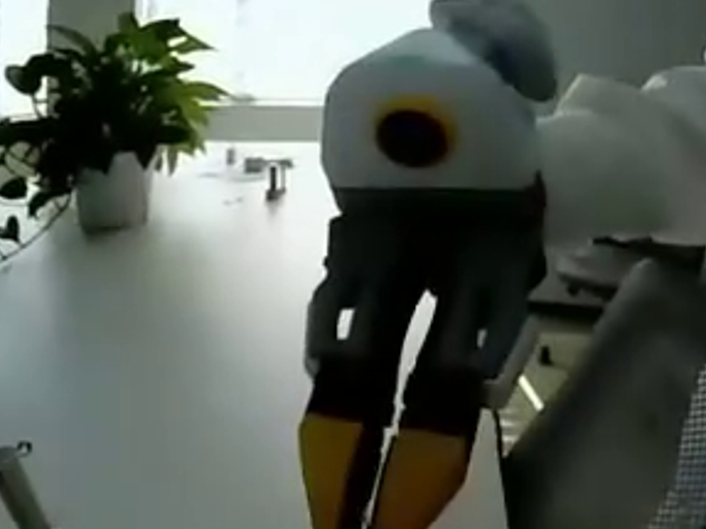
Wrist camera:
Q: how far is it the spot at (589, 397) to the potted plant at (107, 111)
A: 769 millimetres
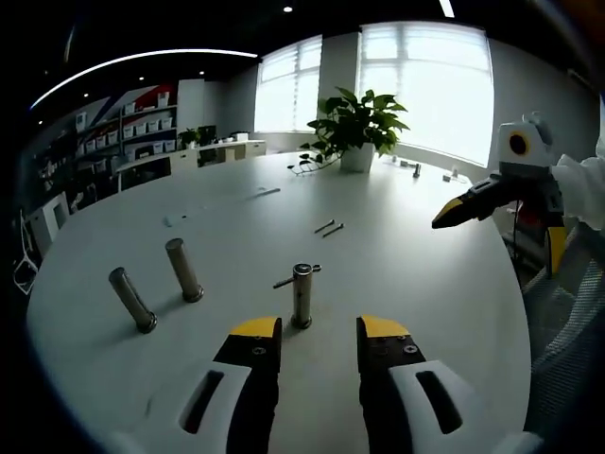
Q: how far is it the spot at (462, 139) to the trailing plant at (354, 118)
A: 1890 millimetres
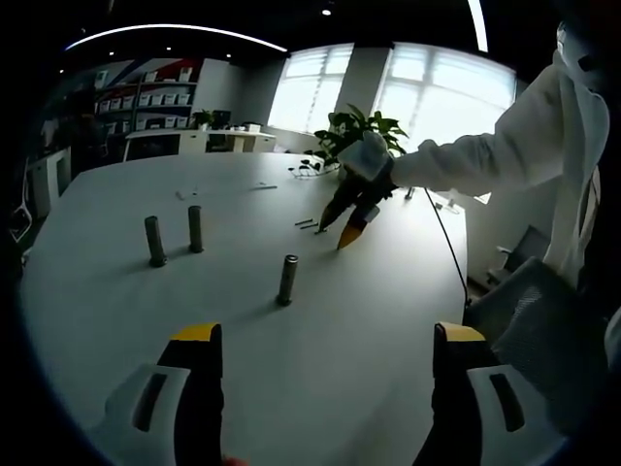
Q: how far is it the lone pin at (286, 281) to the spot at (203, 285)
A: 106 millimetres
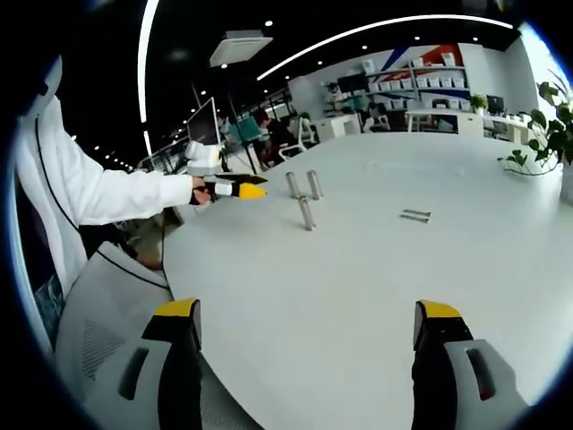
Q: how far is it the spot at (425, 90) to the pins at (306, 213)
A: 5638 millimetres
